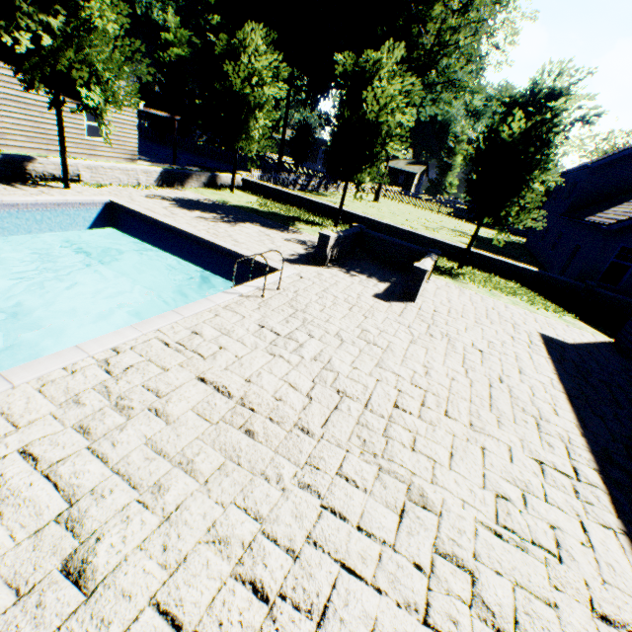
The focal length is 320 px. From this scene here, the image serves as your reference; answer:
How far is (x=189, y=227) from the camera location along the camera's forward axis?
1077 cm

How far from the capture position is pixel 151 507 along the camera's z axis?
9.56 feet

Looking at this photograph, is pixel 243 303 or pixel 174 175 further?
pixel 174 175

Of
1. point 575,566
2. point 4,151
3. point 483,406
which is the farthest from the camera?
point 4,151

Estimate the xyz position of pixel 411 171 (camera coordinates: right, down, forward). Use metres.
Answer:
(18.19, -27.61, 60.31)

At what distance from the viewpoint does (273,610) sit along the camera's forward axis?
2.47 m

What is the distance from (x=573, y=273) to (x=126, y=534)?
831 inches

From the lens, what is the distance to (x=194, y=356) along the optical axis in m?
4.91

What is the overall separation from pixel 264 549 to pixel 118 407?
2350mm

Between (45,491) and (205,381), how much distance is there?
198cm

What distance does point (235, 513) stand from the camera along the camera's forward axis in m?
3.03

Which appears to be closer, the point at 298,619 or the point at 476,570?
the point at 298,619

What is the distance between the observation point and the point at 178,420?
3818 mm

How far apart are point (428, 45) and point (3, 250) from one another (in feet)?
110

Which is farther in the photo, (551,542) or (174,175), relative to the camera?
(174,175)

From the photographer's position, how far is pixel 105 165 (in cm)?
1300

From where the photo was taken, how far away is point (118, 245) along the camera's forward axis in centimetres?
1211

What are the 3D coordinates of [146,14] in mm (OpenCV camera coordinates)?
(-32156, -57281, 60000)

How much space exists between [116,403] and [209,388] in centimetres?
110

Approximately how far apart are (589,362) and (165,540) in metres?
10.4

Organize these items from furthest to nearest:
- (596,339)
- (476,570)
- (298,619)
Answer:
(596,339), (476,570), (298,619)

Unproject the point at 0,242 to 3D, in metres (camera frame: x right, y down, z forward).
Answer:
(-9.20, -2.15, 9.22)

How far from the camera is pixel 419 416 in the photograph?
493cm
